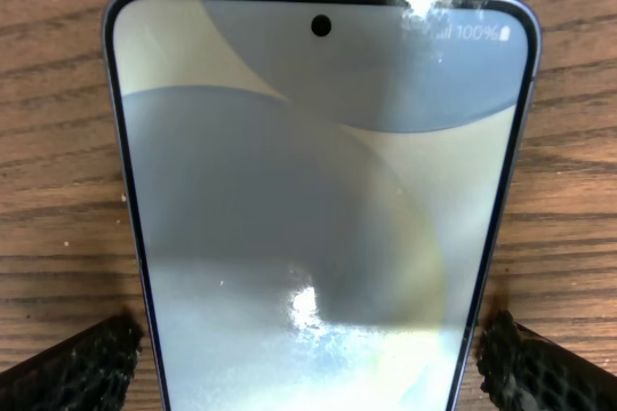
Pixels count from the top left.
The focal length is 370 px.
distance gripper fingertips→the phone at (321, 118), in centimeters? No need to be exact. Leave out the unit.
6
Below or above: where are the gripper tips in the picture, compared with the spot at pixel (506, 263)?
below
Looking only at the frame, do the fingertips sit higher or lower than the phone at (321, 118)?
lower
